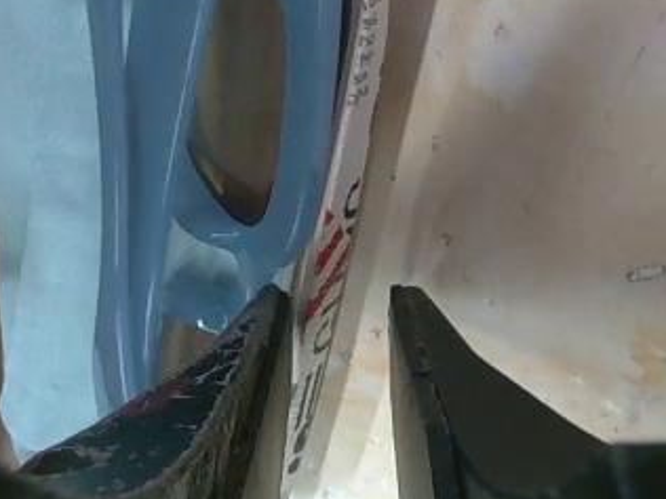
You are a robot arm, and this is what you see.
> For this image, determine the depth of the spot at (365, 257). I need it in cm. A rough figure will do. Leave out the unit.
16
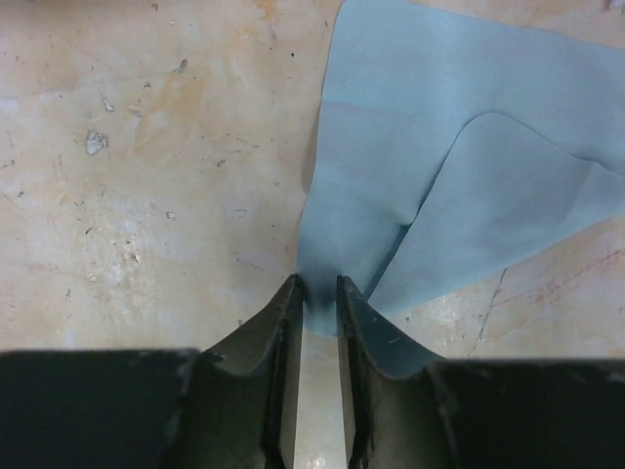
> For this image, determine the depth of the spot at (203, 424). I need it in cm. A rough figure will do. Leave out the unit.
4
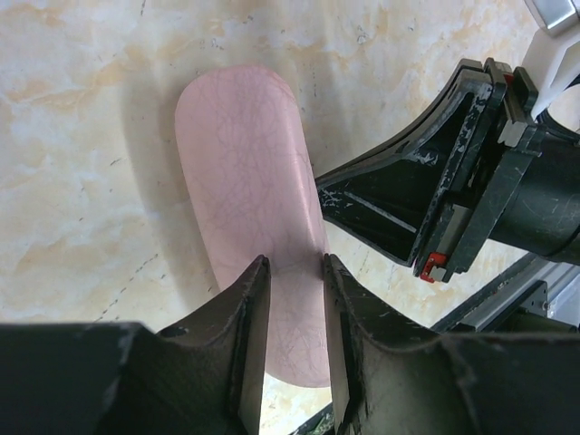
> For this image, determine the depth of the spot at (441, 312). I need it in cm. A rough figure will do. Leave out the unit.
36
